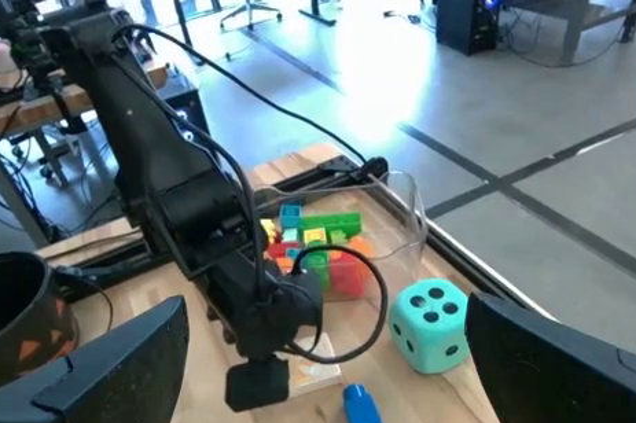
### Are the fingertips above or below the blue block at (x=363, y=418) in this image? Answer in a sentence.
In the image, the fingertips are above the blue block at (x=363, y=418).

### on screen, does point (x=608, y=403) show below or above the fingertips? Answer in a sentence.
Point (x=608, y=403) appears below the fingertips in the 2D image.

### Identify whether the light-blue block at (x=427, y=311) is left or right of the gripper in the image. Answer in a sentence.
Relative to my fingers, the light-blue block at (x=427, y=311) is on my right.

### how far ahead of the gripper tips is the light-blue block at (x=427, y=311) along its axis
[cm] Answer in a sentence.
Along the gripper's pointing direction, the light-blue block at (x=427, y=311) lies ahead of the fingertips by 35.2 centimeters.

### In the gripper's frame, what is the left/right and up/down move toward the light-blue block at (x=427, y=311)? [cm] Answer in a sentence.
The sideways and vertical offset from the gripper's axis to the light-blue block at (x=427, y=311) is 13.8 centimeters to the right and 19.4 centimeters down.

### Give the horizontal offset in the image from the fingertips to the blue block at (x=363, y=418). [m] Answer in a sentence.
Lining my fingers up with the blue block at (x=363, y=418) takes a sideways move of 0.060 meters to the right.

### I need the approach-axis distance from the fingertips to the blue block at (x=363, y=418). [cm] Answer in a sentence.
The gripper's remaining advance to be level with the blue block at (x=363, y=418) is 28.2 centimeters.

